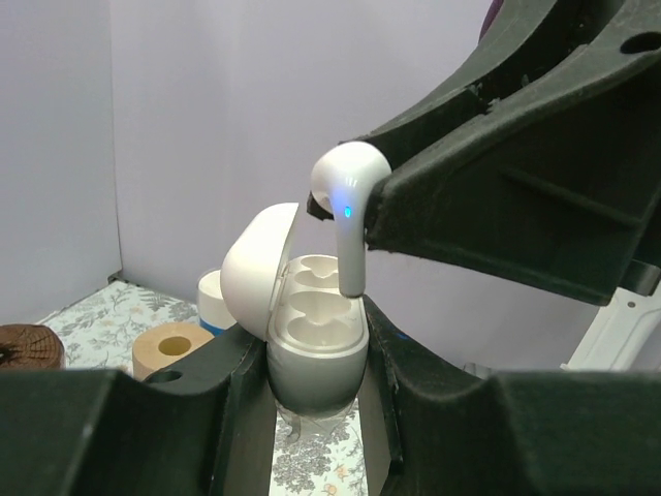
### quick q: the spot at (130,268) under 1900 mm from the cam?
Yes

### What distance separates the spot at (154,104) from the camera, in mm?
Maybe 731 mm.

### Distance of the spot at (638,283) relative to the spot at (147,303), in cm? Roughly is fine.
I'd say 81 cm.

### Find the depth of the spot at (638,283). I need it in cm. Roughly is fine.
About 11 cm.

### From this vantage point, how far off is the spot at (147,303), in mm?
That's 789 mm.

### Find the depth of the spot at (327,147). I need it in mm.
Around 669 mm.

